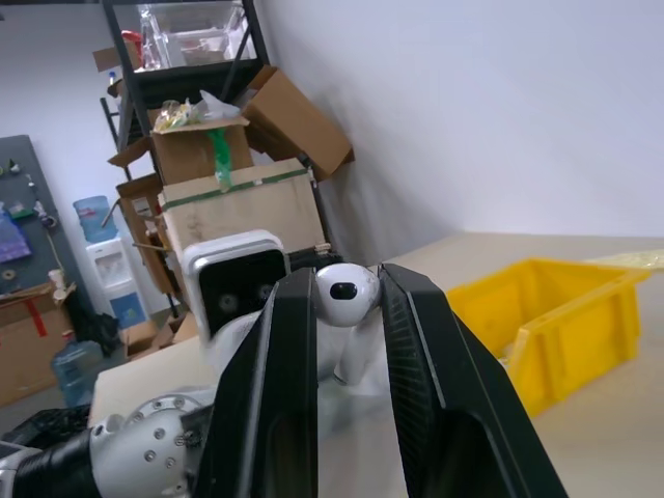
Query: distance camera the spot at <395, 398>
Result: 7.6 cm
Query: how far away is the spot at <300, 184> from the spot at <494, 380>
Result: 111.5 cm
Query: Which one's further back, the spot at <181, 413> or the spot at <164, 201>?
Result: The spot at <164, 201>
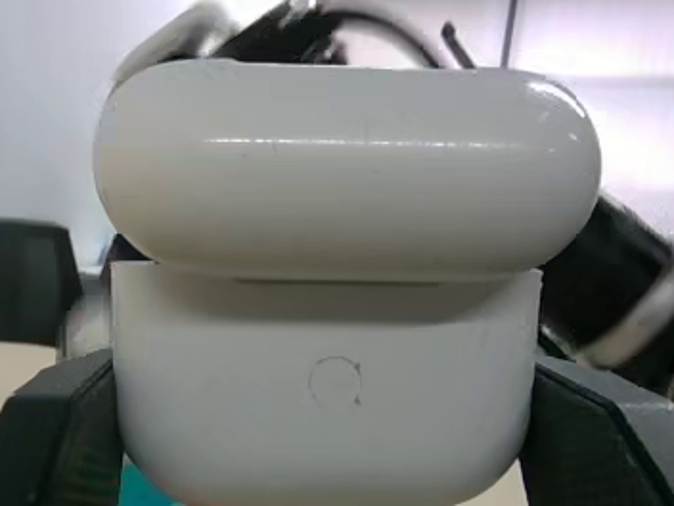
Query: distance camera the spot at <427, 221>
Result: 7.6 cm
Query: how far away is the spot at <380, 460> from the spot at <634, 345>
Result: 22.2 cm
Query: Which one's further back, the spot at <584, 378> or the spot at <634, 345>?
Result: The spot at <634, 345>
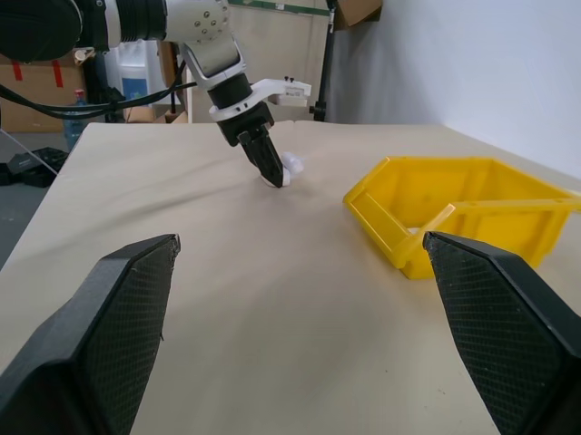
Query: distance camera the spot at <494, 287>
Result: 7.1 cm
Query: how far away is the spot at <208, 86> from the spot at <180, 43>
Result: 4.9 cm
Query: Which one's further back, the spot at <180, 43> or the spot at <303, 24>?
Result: The spot at <303, 24>
